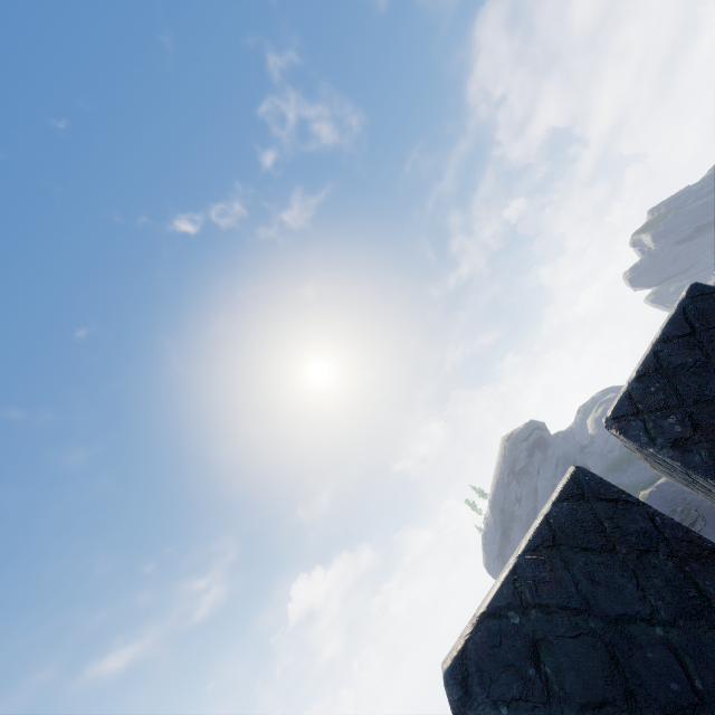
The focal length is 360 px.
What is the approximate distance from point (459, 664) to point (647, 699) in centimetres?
64

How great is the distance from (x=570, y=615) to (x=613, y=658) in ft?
0.55

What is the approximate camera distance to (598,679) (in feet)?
4.18

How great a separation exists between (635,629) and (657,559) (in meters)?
0.38

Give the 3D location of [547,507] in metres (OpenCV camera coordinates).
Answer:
(0.98, 0.77, 1.83)

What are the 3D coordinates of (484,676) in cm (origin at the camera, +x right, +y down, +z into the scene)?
(45, 114, 127)

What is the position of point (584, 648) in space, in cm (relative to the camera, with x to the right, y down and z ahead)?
(86, 110, 135)

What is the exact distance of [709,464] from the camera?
8.16 ft

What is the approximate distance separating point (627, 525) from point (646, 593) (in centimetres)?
31

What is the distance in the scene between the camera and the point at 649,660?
1320 mm

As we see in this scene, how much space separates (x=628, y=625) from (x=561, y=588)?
244 mm

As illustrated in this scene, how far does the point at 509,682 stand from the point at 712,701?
2.26 feet

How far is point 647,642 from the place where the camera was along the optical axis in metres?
1.36

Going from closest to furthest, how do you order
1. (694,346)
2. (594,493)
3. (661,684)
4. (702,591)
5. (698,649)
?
1. (661,684)
2. (698,649)
3. (702,591)
4. (594,493)
5. (694,346)

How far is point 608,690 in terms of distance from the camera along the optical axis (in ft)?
4.10

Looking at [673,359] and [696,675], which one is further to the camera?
[673,359]

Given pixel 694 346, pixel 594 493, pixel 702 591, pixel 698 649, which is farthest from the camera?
pixel 694 346

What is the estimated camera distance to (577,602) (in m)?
1.47

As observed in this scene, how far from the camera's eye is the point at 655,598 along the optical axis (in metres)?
1.49

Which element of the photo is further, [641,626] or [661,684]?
[641,626]

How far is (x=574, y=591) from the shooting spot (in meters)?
1.50

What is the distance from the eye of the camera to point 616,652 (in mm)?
1337

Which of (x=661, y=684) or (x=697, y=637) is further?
(x=697, y=637)
